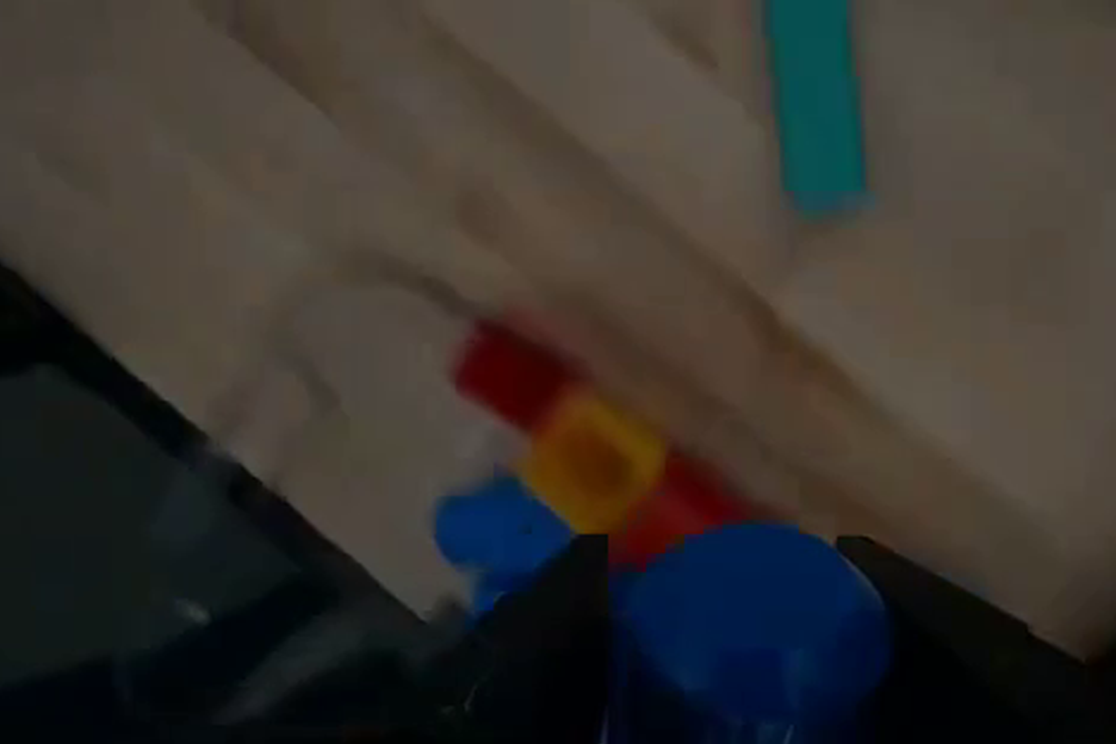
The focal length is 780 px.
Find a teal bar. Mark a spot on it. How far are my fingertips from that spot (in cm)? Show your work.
Where the fingertips would meet: at (727, 566), depth: about 10.9 cm
Teal bar: at (823, 151), depth: about 23.6 cm
Ahead = object depth - fingertip depth = 23.6 - 10.9 = 12.7 cm
Right of the fingertips: about 4.2 cm
Down from the fingertips: about -10.4 cm
Distance = sqrt(ahead^2 + right^2 + down^2) = sqrt(12.7^2 + 4.2^2 + (-10.4)^2) = 16.9 cm
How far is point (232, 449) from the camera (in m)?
0.340
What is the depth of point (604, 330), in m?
0.283
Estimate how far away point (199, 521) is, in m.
0.354
